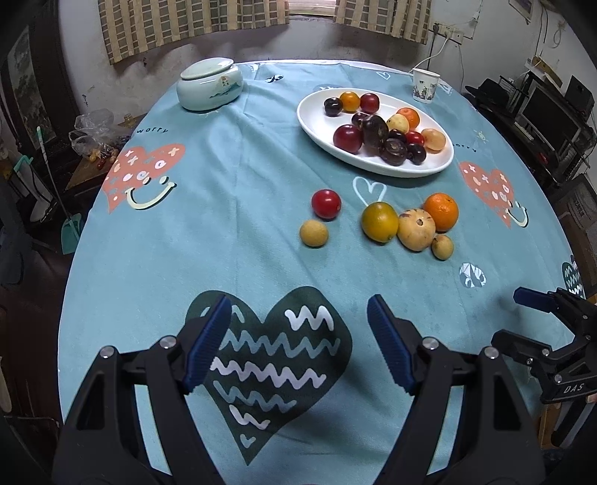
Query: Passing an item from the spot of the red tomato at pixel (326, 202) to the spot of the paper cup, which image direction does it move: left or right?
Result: right
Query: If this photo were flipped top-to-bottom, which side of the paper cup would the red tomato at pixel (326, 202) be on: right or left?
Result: left
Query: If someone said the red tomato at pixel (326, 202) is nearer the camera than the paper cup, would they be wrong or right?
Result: right
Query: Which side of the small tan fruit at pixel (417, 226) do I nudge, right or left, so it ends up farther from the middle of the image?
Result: left
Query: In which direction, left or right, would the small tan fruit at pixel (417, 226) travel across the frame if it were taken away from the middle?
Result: right
